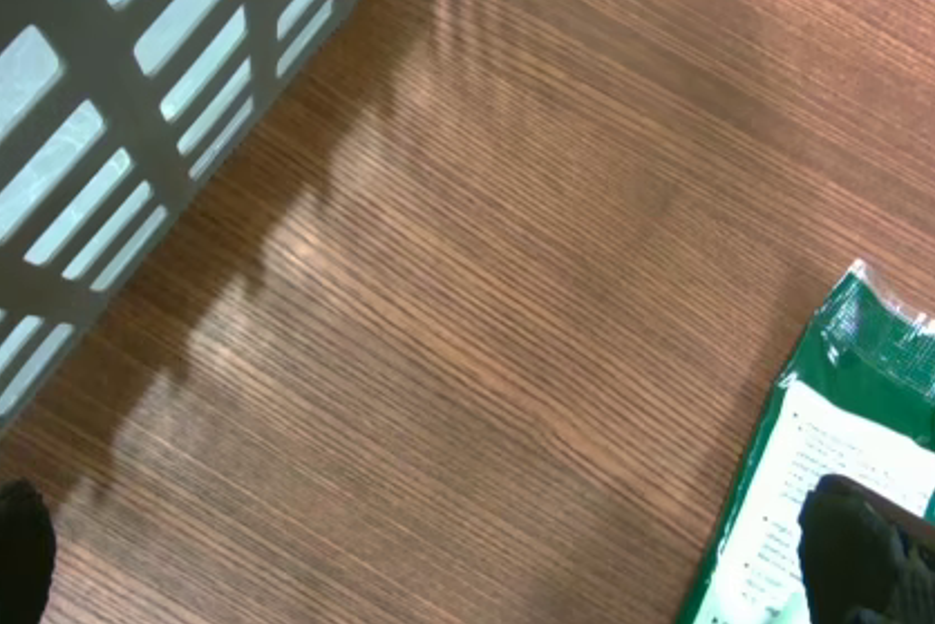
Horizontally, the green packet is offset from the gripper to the right.
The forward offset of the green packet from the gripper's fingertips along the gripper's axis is 11.8cm.
